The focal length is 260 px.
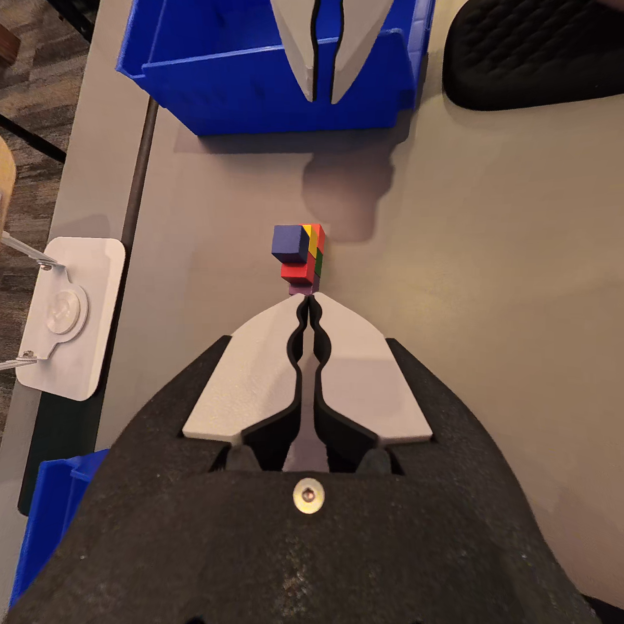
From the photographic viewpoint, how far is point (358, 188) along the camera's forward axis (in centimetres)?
28.7

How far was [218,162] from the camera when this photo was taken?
34.4cm

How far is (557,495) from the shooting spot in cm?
20.7

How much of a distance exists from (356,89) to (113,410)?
0.46 m

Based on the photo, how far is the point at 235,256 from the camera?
0.32 meters

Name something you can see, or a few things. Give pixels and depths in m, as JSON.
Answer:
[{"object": "grey table", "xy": [473, 270], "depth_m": 0.245}, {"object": "blue cube", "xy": [289, 242], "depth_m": 0.217}]

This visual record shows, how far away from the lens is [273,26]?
34.5cm

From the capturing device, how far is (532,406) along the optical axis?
21.9 cm

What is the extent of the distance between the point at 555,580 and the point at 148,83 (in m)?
0.42

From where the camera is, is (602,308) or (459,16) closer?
(602,308)

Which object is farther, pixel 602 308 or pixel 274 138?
pixel 274 138

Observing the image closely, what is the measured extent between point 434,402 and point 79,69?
2.67 m

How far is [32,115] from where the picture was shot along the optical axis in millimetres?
1729

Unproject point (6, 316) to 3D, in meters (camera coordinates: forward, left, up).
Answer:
(1.548, 1.807, -0.028)

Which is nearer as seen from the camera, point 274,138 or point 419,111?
point 419,111

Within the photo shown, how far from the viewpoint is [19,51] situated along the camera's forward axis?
1877 millimetres

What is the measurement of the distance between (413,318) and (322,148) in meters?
0.22

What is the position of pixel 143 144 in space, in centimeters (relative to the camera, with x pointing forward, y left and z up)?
(38.7, 24.9, 24.8)
